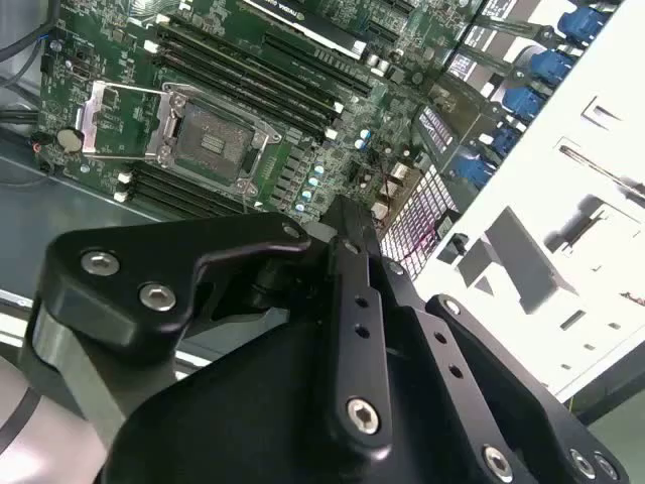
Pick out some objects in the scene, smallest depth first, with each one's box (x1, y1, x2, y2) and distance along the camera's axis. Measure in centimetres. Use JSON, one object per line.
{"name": "green computer motherboard", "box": [38, 0, 481, 228], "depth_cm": 31.9}
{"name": "metal CPU socket", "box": [174, 103, 254, 183], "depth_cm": 34.2}

